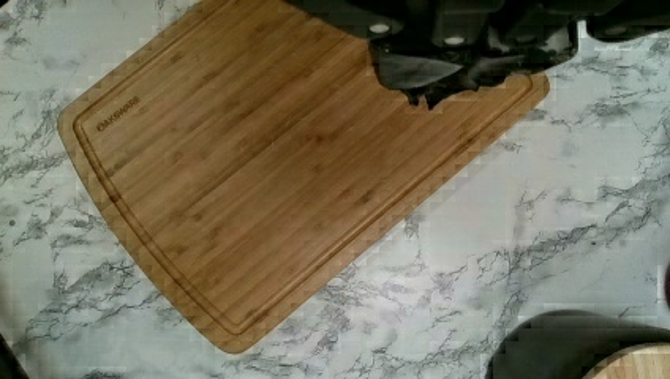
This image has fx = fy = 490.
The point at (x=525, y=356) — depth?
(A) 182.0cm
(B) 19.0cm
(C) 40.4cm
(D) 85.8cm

(C)

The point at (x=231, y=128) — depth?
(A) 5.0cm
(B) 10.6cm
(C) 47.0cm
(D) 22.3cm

(C)

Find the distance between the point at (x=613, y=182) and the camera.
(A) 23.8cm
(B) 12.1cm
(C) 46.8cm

(C)

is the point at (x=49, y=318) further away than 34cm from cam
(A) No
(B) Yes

(B)

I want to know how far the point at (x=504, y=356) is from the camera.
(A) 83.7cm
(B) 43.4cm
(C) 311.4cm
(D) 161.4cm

(B)

